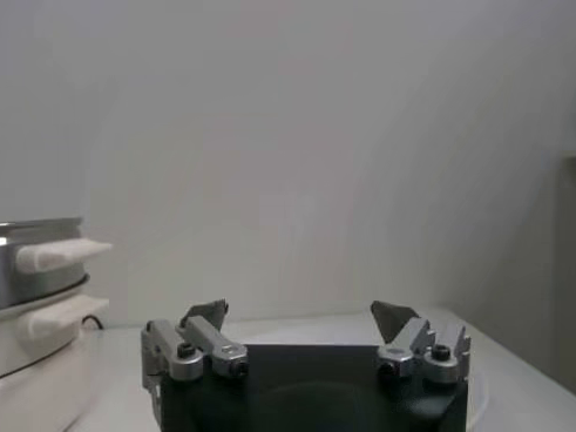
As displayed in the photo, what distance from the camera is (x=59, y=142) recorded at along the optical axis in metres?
0.721

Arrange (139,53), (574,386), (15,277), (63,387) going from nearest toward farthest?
(15,277) → (63,387) → (139,53) → (574,386)

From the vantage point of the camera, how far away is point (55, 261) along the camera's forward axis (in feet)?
1.117

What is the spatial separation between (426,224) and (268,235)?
31.5 centimetres

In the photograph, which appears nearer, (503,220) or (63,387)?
(63,387)

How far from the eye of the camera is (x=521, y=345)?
79.7 centimetres

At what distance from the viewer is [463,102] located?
74.9 cm

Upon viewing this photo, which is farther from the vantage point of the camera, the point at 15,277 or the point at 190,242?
the point at 190,242

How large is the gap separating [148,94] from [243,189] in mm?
253

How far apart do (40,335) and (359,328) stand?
0.489 meters

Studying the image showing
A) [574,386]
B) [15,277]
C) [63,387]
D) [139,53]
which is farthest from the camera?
[574,386]

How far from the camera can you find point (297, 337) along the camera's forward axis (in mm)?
650

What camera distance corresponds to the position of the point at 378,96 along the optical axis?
0.740 metres

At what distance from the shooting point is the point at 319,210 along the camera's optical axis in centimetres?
75.3

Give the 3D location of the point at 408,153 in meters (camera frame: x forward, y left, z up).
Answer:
(0.752, -0.235, 0.122)

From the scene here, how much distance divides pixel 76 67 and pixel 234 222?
16.28 inches

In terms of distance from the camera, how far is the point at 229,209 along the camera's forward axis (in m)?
0.744

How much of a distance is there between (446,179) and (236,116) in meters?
0.427

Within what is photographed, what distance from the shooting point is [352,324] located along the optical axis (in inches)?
27.32

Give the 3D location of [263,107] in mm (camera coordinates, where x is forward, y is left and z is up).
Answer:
(732, 47, 206)

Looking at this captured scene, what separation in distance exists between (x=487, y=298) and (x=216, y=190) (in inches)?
23.15

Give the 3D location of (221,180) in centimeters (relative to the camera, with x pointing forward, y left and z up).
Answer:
(73.9, 12.9, 6.9)

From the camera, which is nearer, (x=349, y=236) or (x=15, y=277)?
(x=15, y=277)
